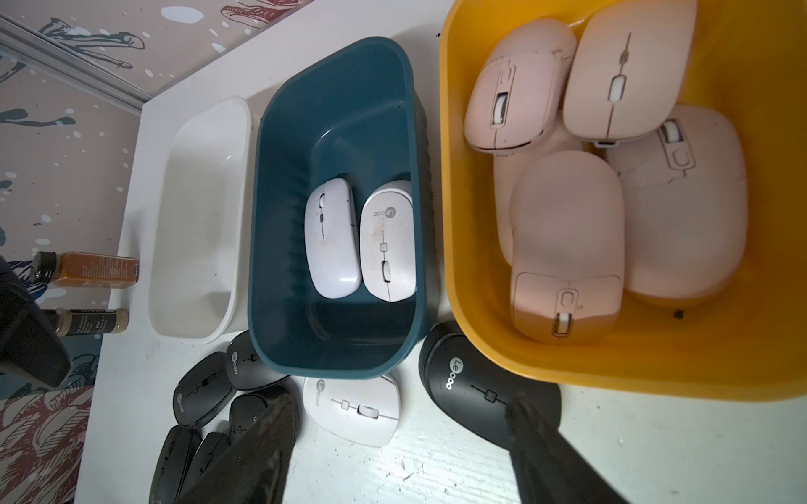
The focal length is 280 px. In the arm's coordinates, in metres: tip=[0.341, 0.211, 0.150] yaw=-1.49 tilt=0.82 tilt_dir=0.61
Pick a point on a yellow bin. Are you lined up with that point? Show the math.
Yellow bin: pixel (732, 352)
Spot straight below the gripper: (479, 364)
Offset right in the image ≈ 0.123 m
Offset up in the image ≈ 0.014 m
Image right, in the arm's axes = (cos(yaw), sin(yaw)) = (cos(-1.49), sin(-1.49)) = (0.081, -0.997)
Image up, in the arm's axes = (-sin(yaw), cos(yaw)) = (0.997, 0.081)
Move = offset right × image right + offset up × image up = 0.123 × (0.081, -0.997) + 0.014 × (0.997, 0.081) = (0.024, -0.121) m
Target = tip + move = (0.341, 0.211) + (0.024, -0.121) = (0.365, 0.090) m
Length of the move = √(0.024² + (-0.121)²) = 0.123 m
Lined up (within 0.02 m)? 0.123 ≥ 0.02, so no
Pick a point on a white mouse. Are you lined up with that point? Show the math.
White mouse: pixel (354, 408)
Spot straight below the gripper: (479, 364)
Offset right in the image ≈ -0.102 m
Offset up in the image ≈ -0.039 m
Image right, in the arm's axes = (cos(yaw), sin(yaw)) = (cos(-1.49), sin(-1.49)) = (0.081, -0.997)
Image up, in the arm's axes = (-sin(yaw), cos(yaw)) = (0.997, 0.081)
Move = offset right × image right + offset up × image up = -0.102 × (0.081, -0.997) + (-0.039) × (0.997, 0.081) = (-0.047, 0.099) m
Target = tip + move = (0.341, 0.211) + (-0.047, 0.099) = (0.294, 0.310) m
Length of the move = √((-0.047)² + 0.099²) = 0.110 m
Lined up (within 0.02 m)? 0.110 ≥ 0.02, so no
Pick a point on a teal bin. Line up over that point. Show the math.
Teal bin: pixel (343, 123)
Spot straight below the gripper: (479, 364)
Offset right in the image ≈ -0.137 m
Offset up in the image ≈ 0.218 m
Image right, in the arm's axes = (cos(yaw), sin(yaw)) = (cos(-1.49), sin(-1.49)) = (0.081, -0.997)
Image up, in the arm's axes = (-sin(yaw), cos(yaw)) = (0.997, 0.081)
Move = offset right × image right + offset up × image up = -0.137 × (0.081, -0.997) + 0.218 × (0.997, 0.081) = (0.206, 0.154) m
Target = tip + move = (0.341, 0.211) + (0.206, 0.154) = (0.547, 0.365) m
Length of the move = √(0.206² + 0.154²) = 0.257 m
Already lined up (within 0.02 m)? 0.257 ≥ 0.02, so no
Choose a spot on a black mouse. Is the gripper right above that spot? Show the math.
Black mouse: pixel (203, 392)
Spot straight below the gripper: (479, 364)
Offset right in the image ≈ -0.309 m
Offset up in the image ≈ -0.051 m
Image right, in the arm's axes = (cos(yaw), sin(yaw)) = (cos(-1.49), sin(-1.49)) = (0.081, -0.997)
Image up, in the arm's axes = (-sin(yaw), cos(yaw)) = (0.997, 0.081)
Move = offset right × image right + offset up × image up = -0.309 × (0.081, -0.997) + (-0.051) × (0.997, 0.081) = (-0.076, 0.304) m
Target = tip + move = (0.341, 0.211) + (-0.076, 0.304) = (0.265, 0.515) m
Length of the move = √((-0.076)² + 0.304²) = 0.313 m
Lined up (within 0.02 m)? 0.313 ≥ 0.02, so no
